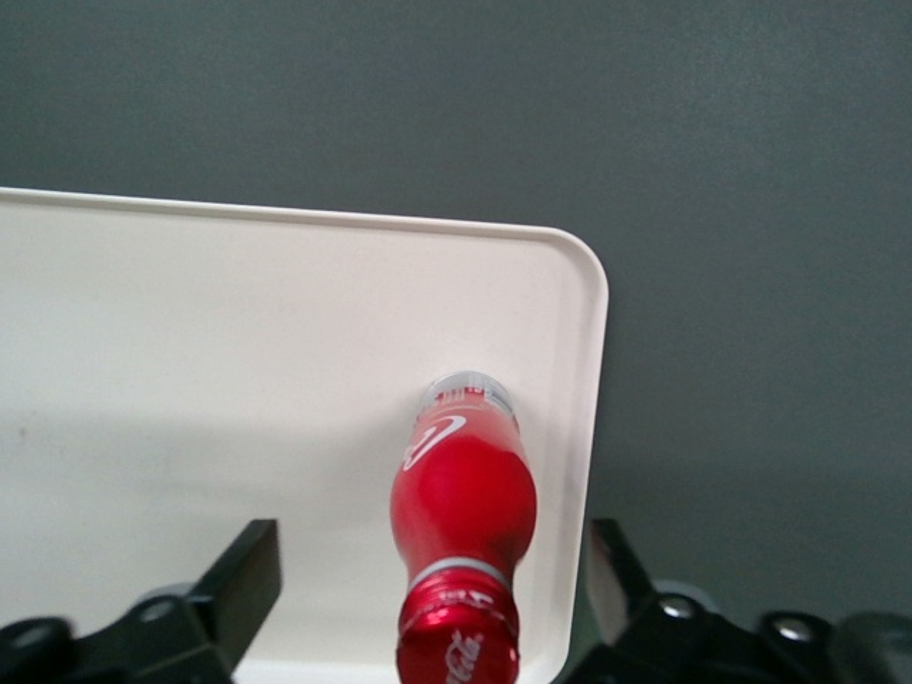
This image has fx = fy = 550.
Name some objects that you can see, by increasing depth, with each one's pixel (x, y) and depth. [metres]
- red Coca-Cola bottle: [463, 502], 0.158 m
- white plastic tray: [174, 376], 0.292 m

